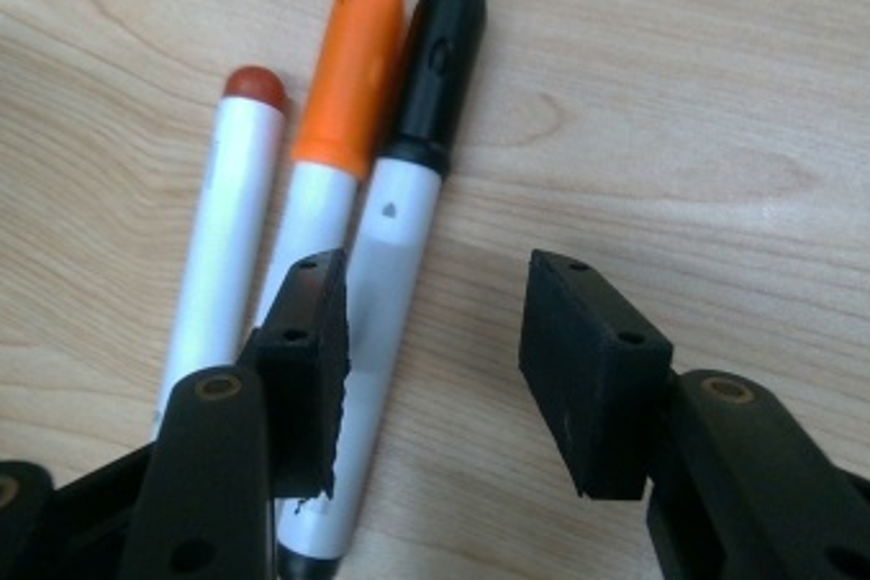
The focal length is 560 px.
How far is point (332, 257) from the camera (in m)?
0.10
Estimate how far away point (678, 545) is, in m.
0.06
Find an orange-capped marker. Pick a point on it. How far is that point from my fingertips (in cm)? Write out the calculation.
Where the fingertips would meet: pixel (425, 304), depth: about 11.2 cm
Orange-capped marker: pixel (360, 44), depth: about 11.9 cm
Ahead = object depth - fingertip depth = 11.9 - 11.2 = 0.7 cm
Right of the fingertips: about -1.3 cm
Down from the fingertips: about -5.5 cm
Distance = sqrt(ahead^2 + right^2 + down^2) = sqrt(0.7^2 + (-1.3)^2 + (-5.5)^2) = 5.7 cm
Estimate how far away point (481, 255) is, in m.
0.12
